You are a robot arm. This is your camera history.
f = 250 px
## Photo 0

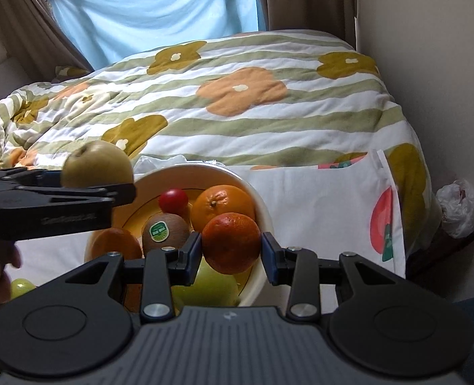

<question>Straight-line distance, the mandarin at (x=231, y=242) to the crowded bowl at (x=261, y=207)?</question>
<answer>The distance of the mandarin at (x=231, y=242) from the crowded bowl at (x=261, y=207) is about 11.0 centimetres.</answer>
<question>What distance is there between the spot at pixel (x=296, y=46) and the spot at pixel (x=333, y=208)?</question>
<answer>Straight-line distance, the spot at pixel (x=296, y=46) to the spot at pixel (x=333, y=208): 87.3 centimetres.</answer>
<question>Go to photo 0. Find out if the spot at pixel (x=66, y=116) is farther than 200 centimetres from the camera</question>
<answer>nope</answer>
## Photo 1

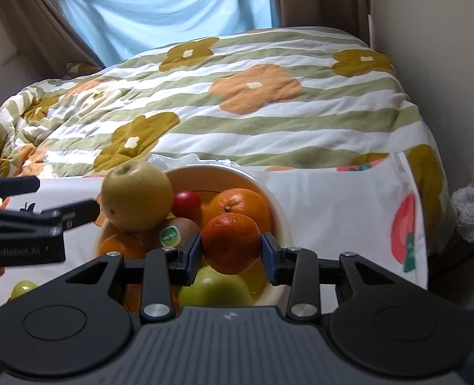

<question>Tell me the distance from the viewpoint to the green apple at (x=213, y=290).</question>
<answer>Along the camera's viewing axis, the green apple at (x=213, y=290) is 17.1 centimetres out.</answer>
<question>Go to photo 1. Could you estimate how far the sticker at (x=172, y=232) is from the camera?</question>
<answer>The camera sees the sticker at (x=172, y=232) at a depth of 21.8 centimetres.</answer>
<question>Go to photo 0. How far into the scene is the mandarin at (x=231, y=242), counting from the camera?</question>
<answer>The distance between the lens and the mandarin at (x=231, y=242) is 12.7 centimetres.</answer>
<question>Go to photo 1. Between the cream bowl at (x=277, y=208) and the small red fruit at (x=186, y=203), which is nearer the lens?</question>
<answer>Looking at the small red fruit at (x=186, y=203) and the cream bowl at (x=277, y=208), the camera sits closer to the cream bowl.</answer>
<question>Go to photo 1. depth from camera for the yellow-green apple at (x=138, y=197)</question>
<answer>The camera sees the yellow-green apple at (x=138, y=197) at a depth of 20.9 centimetres.</answer>
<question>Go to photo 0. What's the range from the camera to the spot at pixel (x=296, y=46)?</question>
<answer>Looking through the camera, the spot at pixel (x=296, y=46) is about 87.5 centimetres away.</answer>
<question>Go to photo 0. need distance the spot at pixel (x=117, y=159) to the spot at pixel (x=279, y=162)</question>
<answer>The actual distance between the spot at pixel (x=117, y=159) and the spot at pixel (x=279, y=162) is close to 39.7 centimetres.</answer>
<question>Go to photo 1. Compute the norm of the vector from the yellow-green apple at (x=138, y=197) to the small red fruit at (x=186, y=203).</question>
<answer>The real-world distance between the yellow-green apple at (x=138, y=197) and the small red fruit at (x=186, y=203) is approximately 6.0 centimetres.</answer>
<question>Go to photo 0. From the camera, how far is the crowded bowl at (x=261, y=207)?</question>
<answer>The distance from the camera to the crowded bowl at (x=261, y=207) is 23.4 centimetres.</answer>
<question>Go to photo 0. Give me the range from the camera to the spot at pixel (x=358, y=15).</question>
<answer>Measured from the camera, the spot at pixel (x=358, y=15) is 90.8 centimetres away.</answer>
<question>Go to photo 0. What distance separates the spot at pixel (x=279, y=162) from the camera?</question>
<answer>The camera sees the spot at pixel (x=279, y=162) at a depth of 54.2 centimetres.</answer>
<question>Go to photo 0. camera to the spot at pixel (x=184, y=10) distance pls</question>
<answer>The distance between the camera and the spot at pixel (x=184, y=10) comes out to 115.6 centimetres.</answer>
